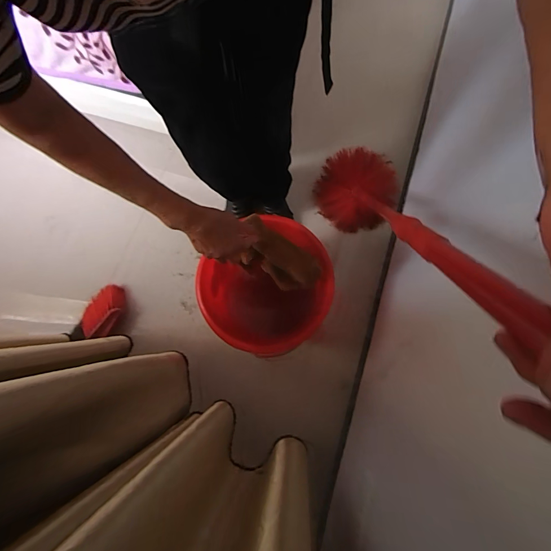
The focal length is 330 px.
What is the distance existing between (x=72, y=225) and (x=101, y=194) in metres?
0.15

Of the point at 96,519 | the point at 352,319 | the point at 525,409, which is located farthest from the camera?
the point at 352,319

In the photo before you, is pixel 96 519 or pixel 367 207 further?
pixel 367 207

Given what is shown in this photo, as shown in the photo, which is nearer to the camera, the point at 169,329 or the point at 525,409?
the point at 525,409

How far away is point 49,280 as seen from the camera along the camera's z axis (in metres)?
1.10

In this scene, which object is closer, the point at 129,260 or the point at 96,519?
the point at 96,519

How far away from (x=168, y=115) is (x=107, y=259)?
690mm

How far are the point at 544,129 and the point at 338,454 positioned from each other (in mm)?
915

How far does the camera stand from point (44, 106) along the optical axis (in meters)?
0.30

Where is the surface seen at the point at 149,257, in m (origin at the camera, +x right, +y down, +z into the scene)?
(-0.408, -0.067, 1.066)

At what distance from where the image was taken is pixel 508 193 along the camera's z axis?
1.910ft

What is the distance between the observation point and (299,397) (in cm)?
93.6

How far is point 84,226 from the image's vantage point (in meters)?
1.14

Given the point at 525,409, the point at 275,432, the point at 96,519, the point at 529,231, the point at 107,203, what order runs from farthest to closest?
the point at 107,203 → the point at 275,432 → the point at 529,231 → the point at 96,519 → the point at 525,409

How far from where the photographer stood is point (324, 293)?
74.3cm

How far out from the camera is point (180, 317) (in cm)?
103.2

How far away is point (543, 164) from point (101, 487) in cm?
54.8

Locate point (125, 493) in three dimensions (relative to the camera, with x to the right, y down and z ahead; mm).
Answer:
(-157, 224, 380)

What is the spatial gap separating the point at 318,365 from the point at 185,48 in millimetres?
833

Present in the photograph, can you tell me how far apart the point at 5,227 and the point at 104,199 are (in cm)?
43.7

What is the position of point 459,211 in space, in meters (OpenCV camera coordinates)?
(0.406, -0.145, 0.706)

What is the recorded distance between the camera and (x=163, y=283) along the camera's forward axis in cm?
105.4

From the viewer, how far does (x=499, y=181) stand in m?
0.60
